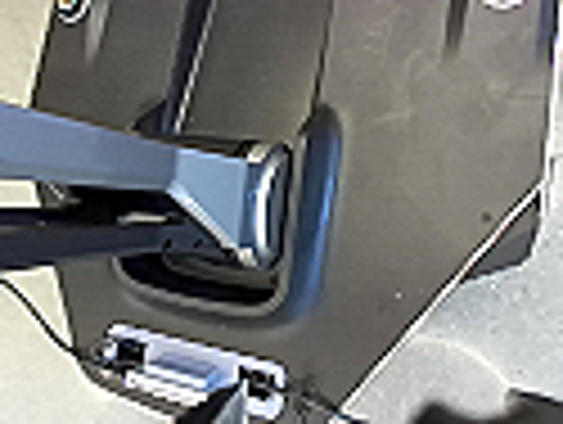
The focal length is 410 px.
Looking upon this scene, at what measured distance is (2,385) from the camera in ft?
3.421

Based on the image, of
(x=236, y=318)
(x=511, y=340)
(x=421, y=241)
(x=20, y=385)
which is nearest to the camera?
(x=421, y=241)

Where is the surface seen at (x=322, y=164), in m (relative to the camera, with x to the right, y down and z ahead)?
(0.040, -0.046, 0.390)

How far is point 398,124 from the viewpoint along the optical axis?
39.0 centimetres

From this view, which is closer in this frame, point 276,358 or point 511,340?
point 276,358

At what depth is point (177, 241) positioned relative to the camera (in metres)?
0.304

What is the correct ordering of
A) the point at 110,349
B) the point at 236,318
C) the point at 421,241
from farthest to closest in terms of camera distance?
1. the point at 110,349
2. the point at 236,318
3. the point at 421,241

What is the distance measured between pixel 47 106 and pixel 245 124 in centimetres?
28.8

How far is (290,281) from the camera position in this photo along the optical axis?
38.1 centimetres

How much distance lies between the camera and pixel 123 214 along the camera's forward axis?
328 millimetres

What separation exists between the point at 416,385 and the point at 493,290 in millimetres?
201

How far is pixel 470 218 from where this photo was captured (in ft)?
1.164

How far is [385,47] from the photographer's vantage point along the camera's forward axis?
40.7 centimetres

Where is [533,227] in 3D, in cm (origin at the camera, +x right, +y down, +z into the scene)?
(23.2, 1.5, 35.5)

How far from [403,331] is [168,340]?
256mm

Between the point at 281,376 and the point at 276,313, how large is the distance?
0.062 metres

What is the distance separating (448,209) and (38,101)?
54.8cm

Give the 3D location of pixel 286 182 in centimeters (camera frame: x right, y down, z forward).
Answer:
(0.5, -2.7, 37.6)

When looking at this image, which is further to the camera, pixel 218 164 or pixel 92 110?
pixel 92 110

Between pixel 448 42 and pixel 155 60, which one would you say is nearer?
pixel 448 42

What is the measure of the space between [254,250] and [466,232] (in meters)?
0.190

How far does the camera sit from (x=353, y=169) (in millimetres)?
397

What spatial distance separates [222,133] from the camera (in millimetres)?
495
